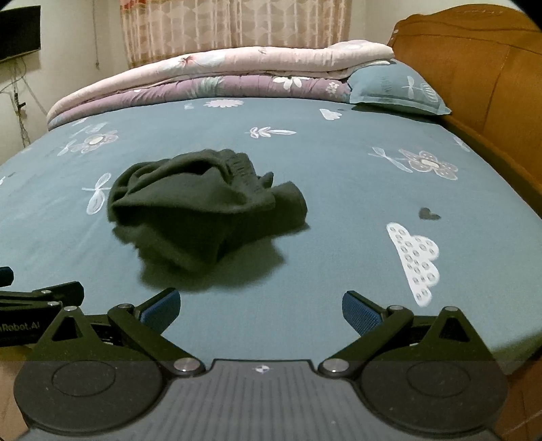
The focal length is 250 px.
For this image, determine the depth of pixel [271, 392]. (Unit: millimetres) The z-distance from the camera to pixel [271, 392] is 48 millimetres.
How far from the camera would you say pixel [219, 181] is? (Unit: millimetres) The camera sees pixel [219, 181] at a depth of 229 millimetres.
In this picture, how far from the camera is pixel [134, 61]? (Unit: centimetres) Looking through the camera, pixel [134, 61] is about 202.8 centimetres away.
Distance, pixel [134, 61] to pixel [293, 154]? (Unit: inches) As the crow flies, pixel [134, 61] to pixel [293, 154] is 107.7 inches.
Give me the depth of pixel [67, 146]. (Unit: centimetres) Measured from the camera, pixel [67, 146] is 65.0 centimetres away.
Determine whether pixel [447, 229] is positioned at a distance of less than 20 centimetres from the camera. No
